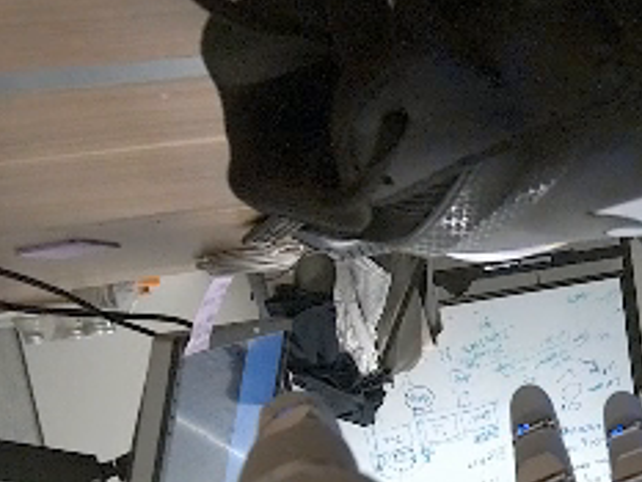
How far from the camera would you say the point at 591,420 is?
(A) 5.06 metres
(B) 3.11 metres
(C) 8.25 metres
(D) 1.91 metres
(D)
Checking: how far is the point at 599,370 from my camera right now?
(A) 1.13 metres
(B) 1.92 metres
(B)
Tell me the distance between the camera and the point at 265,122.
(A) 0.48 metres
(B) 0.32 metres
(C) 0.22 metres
(C)
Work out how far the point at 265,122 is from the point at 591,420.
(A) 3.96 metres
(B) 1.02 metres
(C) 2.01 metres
(C)
